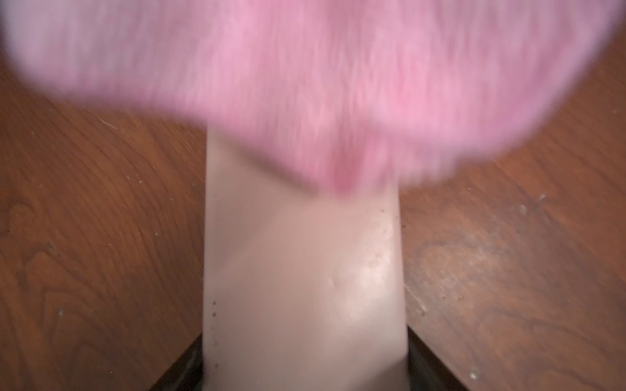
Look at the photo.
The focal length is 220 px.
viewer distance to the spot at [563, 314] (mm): 94
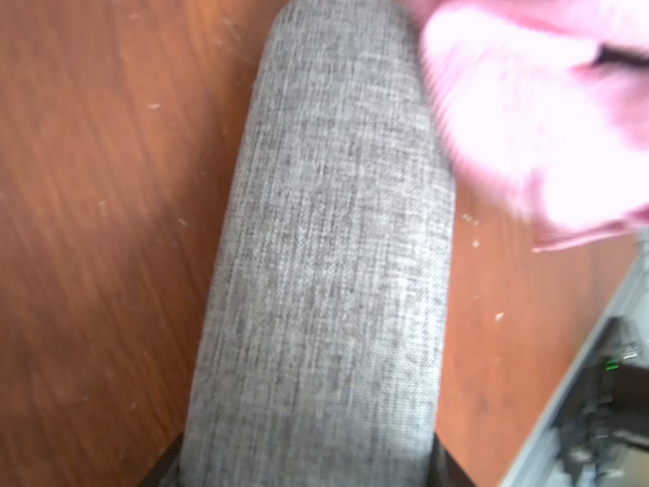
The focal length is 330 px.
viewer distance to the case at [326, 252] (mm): 79
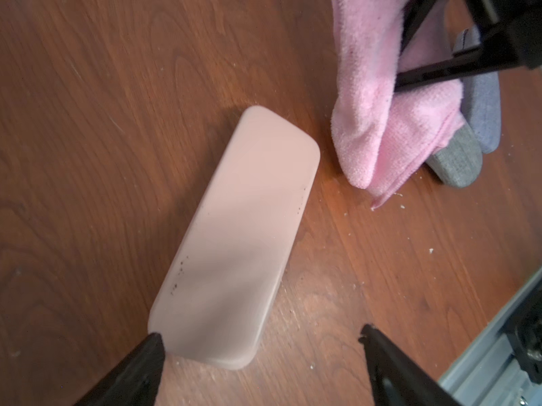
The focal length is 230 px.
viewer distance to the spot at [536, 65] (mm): 108
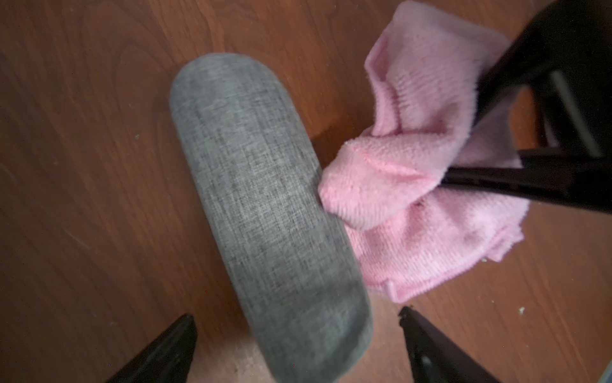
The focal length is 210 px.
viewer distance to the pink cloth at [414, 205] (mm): 105
